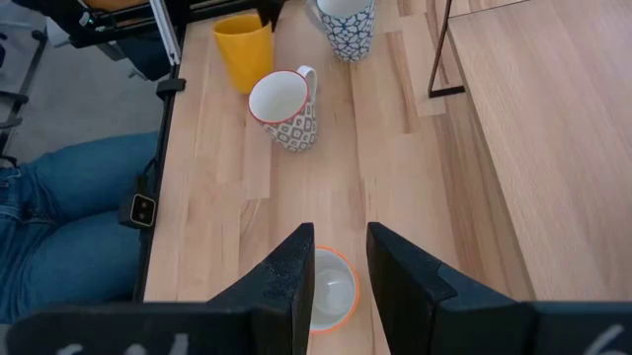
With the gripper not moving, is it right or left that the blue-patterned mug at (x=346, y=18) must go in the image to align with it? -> Left
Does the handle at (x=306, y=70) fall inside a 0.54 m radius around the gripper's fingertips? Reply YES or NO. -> YES
